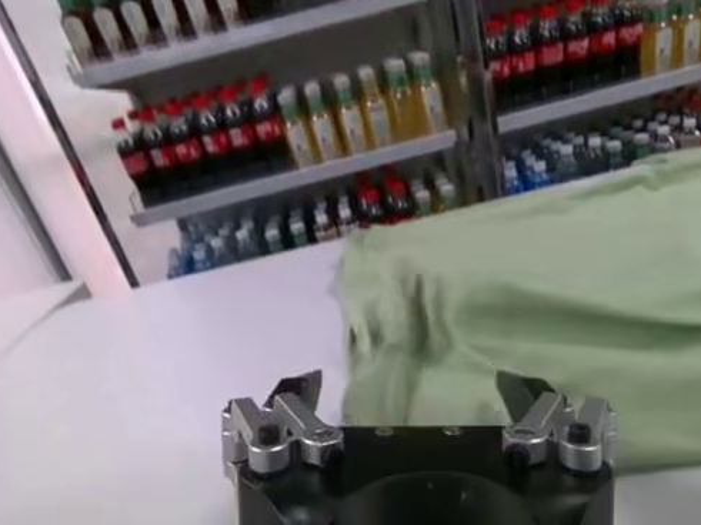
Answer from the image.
The range from the camera to the spot at pixel column 407, row 151 is 1.23 metres.
The depth of the spot at pixel column 337, row 52 is 1.40 metres.
Seen from the camera, the spot at pixel column 212, row 454 lies at a depth of 0.26 metres.
Relative to the camera, the spot at pixel column 120, row 502 sits at a depth of 0.25 metres.
A string stretched from the spot at pixel column 407, row 151 to the spot at pixel column 167, row 209 would measure 0.64 metres.
From where the picture was taken, the spot at pixel column 167, row 209 is about 1.25 metres away.
The spot at pixel column 337, row 52 lies at a distance from the spot at pixel column 284, row 261 of about 1.10 metres.
